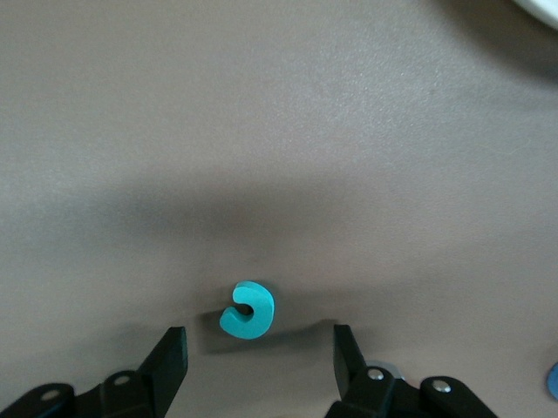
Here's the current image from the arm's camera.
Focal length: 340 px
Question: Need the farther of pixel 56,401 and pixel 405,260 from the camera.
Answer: Pixel 405,260

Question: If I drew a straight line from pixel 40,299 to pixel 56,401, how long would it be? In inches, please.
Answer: 3.2 inches

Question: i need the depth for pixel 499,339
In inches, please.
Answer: 6.3 inches

